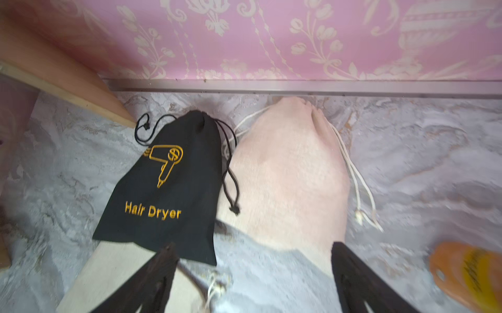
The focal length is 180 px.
Input: How far should the hand move laterally to line up with the black pouch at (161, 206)? Use a full sentence.
Output: Compared with the fingertips, the black pouch sits off to the side by 135 millimeters to the left.
Input: Distance from the jaw tips to the black pouch along the approach axis? Use a full sentence.
Output: The approach depth from the fingertips to the black pouch is about 136 millimeters.
Input: Which way, and how far, should the hand shift sideways to be centered on the white drawstring at (361, 215)? Use a full sentence.
Output: The TCP must translate sideways to align with the white drawstring at (361, 215), by 162 millimeters to the right.
Input: Estimate how much forward motion is left before the fingertips come level with the larger beige bag at (288, 167). Use a full sentence.
Output: The approach depth from the fingertips to the larger beige bag at (288, 167) is about 140 millimeters.
Input: On which side, left or right, of the fingers is the larger beige bag at (288, 167)? Use a full sentence.
Output: With respect to the fingers, the larger beige bag at (288, 167) is located on the right.
Input: Along the approach direction, how far must the gripper still advance to reach the white drawstring at (361, 215)? Use a full sentence.
Output: Moving straight along its axis, the tool tip reaches the level of the white drawstring at (361, 215) after 134 millimeters.
